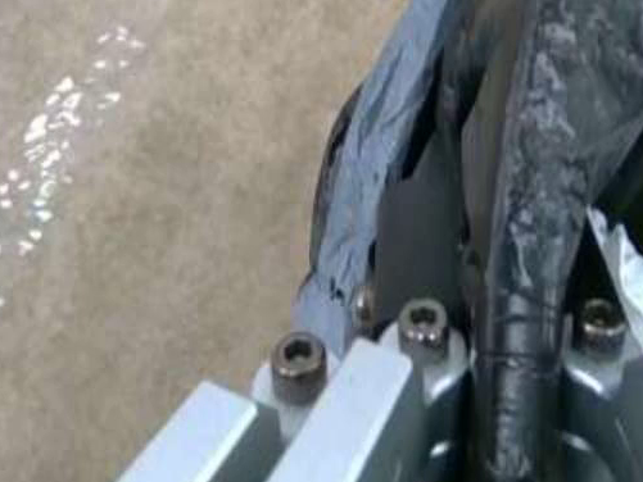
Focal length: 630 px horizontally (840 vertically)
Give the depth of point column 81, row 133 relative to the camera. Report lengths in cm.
About 51.6 centimeters
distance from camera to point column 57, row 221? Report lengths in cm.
About 49.3 centimeters
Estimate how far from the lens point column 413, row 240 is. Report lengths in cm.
About 11.5 centimeters
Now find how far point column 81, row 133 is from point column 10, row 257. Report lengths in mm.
About 86 millimeters
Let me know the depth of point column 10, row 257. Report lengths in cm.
About 48.0 centimeters
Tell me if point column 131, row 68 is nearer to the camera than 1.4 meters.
Yes
